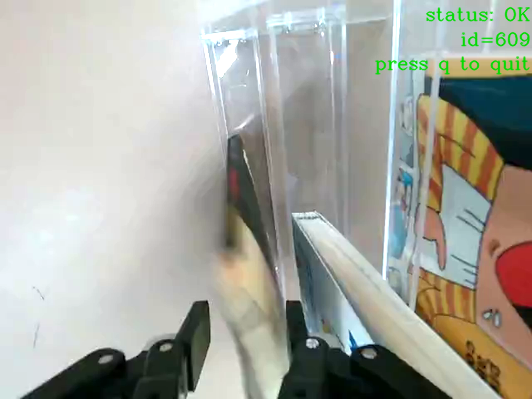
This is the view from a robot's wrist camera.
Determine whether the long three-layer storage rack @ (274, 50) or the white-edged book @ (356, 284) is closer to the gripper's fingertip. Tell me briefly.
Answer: That's the white-edged book.
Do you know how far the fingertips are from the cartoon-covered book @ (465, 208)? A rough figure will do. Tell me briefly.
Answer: approx 0.10 meters
